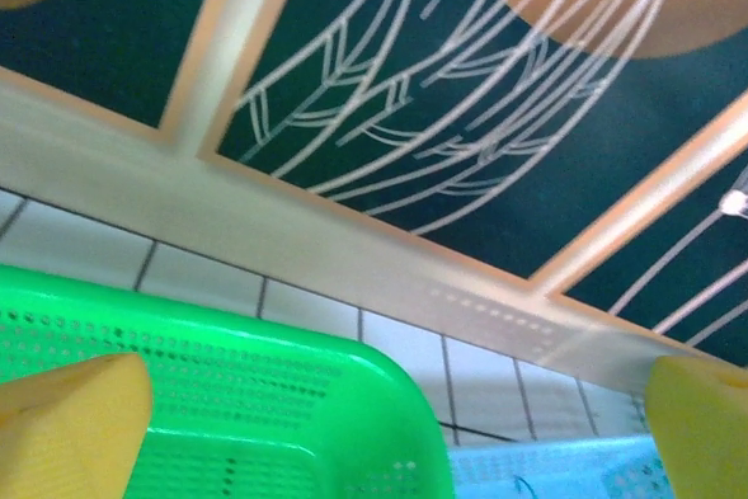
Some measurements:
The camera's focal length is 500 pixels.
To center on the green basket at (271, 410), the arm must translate left.
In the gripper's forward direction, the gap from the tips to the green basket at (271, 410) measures 17 cm.
